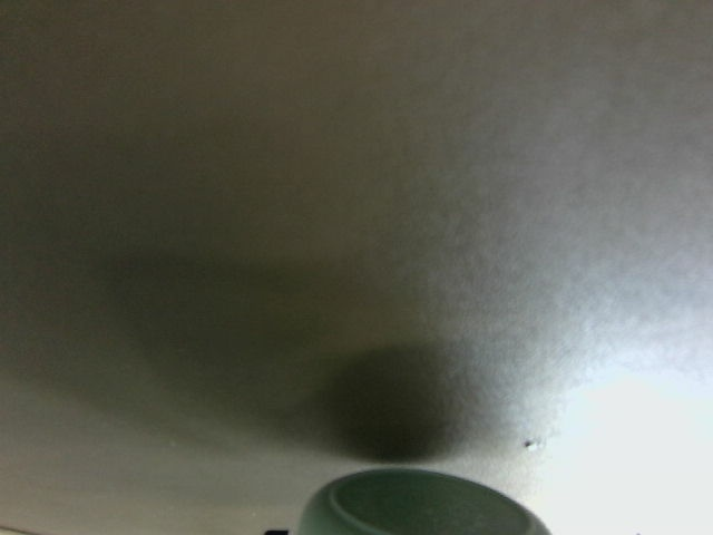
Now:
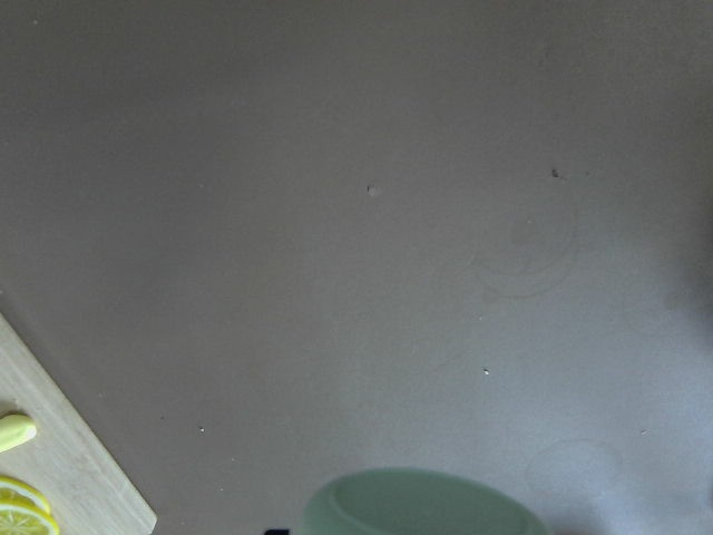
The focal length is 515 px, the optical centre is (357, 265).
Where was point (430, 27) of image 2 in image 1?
out of view
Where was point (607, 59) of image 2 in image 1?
out of view
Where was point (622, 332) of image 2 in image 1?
out of view
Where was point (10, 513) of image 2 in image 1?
out of view
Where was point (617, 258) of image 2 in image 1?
out of view
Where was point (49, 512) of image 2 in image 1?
out of view
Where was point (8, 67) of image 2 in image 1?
out of view
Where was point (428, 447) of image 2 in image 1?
out of view
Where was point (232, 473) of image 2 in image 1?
out of view
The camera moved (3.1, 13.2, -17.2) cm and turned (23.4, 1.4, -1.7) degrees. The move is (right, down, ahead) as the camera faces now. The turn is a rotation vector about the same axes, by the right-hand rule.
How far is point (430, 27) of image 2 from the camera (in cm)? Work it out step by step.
Same point in image 1: out of view, so can't triangulate
Estimated depth ≈ 23.0 cm
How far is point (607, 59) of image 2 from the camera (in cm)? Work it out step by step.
Same point in image 1: out of view, so can't triangulate
Estimated depth ≈ 23.6 cm
